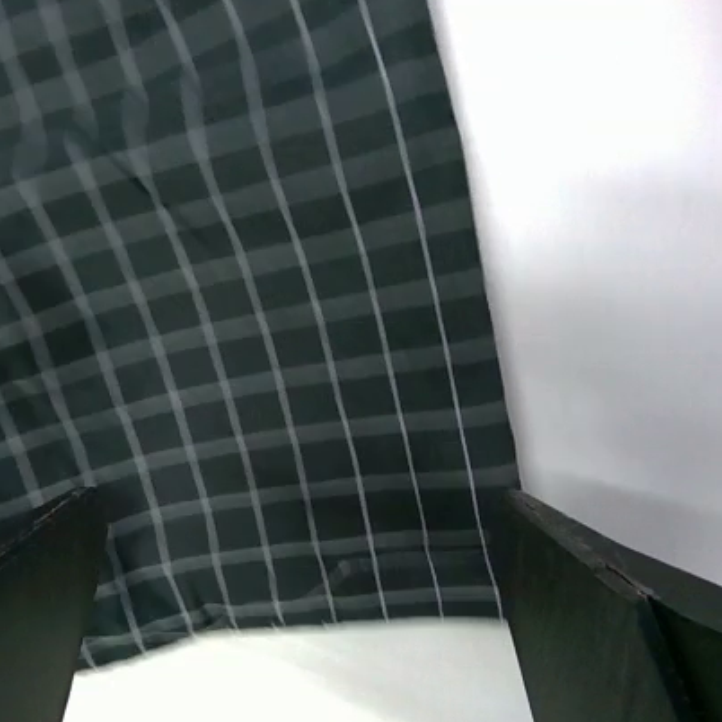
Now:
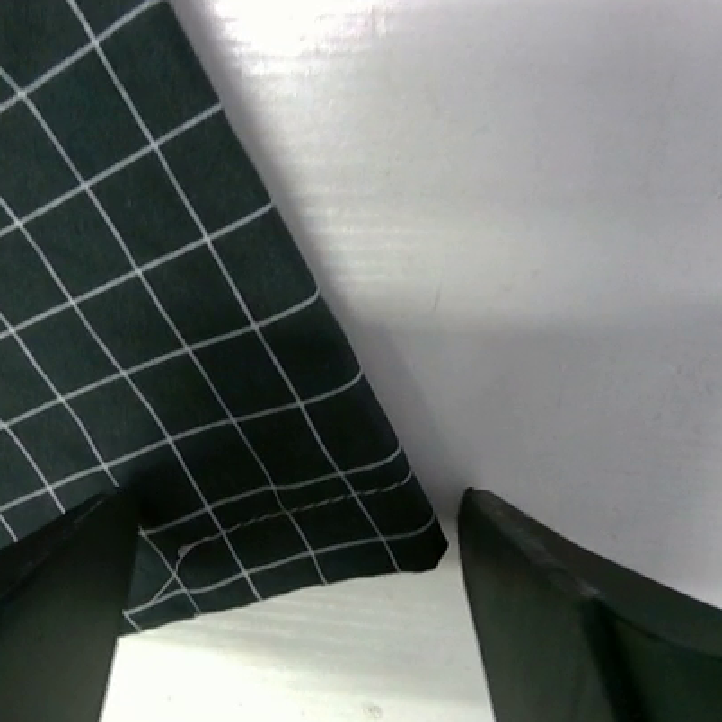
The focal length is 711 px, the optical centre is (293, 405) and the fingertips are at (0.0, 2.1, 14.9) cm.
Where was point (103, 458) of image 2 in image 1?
[305, 480]
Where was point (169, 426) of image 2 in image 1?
[362, 468]
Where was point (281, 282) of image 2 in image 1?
[483, 384]
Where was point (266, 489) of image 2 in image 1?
[419, 532]
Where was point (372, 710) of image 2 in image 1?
out of view
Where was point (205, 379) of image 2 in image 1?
[404, 442]
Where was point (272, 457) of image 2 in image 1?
[431, 507]
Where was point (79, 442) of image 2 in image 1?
[289, 464]
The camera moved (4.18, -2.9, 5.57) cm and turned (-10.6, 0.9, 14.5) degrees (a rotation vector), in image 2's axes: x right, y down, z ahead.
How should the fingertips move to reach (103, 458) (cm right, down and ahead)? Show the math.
Match in image 1: (305, 480)
Lens distortion: small
Without the rotation = (305, 480) rotated by (10.6, -0.9, -14.5) degrees = (296, 345)
Disparity in x = 296 - 103 = 193 px
Pixels from centre = 296 - 293 = 3 px
Depth = (focal length * move right - pixels from centre * move ahead) / disparity = (711 * 4.18 - 3 * 5.57) / 193 = (2971.98 - 16.71) / 193 = 2955.27 / 193 = 15.3 cm
Right of the camera = (x - centre x) * depth / focal length = (103 - 293) * 15.3 / 711 = -4.1 cm
Down from the camera = (y - centre y) * depth / focal length = (458 - 405) * 15.3 / 711 = 1.1 cm
From the fingertips = (right, down, depth) - fingertips = (-4.1, 1.1, 15.3) - (0.0, 2.1, 14.9) = (-4.1, -1.0, 0.4) cm
Is that point where the fingertips would close? maybe
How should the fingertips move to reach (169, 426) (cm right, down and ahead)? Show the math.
Match in image 1: (362, 468)
Lens distortion: small
Without the rotation = (362, 468) rotated by (10.6, -0.9, -14.5) degrees = (348, 320)
Disparity in x = 348 - 169 = 179 px
Pixels from centre = 348 - 293 = 55 px
Depth = (focal length * move right - pixels from centre * move ahead) / disparity = (711 * 4.18 - 55 * 5.57) / 179 = (2971.98 - 306.35) / 179 = 2665.63 / 179 = 14.9 cm
Right of the camera = (x - centre x) * depth / focal length = (169 - 293) * 14.9 / 711 = -2.6 cm
Down from the camera = (y - centre y) * depth / focal length = (426 - 405) * 14.9 / 711 = 0.4 cm
From the fingertips = (right, down, depth) - fingertips = (-2.6, 0.4, 14.9) - (0.0, 2.1, 14.9) = (-2.6, -1.7, 0.0) cm
Is that point where the fingertips would close? maybe
